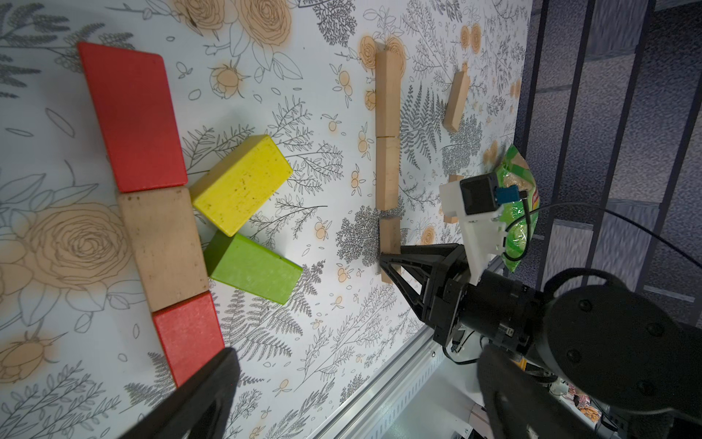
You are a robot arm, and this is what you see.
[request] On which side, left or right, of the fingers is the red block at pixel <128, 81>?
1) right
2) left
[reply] 2)
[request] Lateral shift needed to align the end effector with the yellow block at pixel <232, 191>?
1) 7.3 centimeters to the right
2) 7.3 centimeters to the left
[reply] 2)
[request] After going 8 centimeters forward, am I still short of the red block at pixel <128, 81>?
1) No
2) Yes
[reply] 1)
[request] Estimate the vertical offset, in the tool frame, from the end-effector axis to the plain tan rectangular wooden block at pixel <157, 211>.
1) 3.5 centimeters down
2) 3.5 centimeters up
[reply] 2)
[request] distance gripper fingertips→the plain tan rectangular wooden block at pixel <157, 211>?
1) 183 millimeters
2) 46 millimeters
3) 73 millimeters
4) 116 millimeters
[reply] 4)
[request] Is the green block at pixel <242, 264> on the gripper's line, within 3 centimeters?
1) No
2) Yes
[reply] 1)
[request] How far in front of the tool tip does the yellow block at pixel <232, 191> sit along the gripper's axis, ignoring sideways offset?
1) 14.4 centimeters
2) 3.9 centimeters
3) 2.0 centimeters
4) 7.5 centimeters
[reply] 4)
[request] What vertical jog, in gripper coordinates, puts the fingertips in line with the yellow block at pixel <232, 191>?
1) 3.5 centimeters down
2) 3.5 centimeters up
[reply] 2)
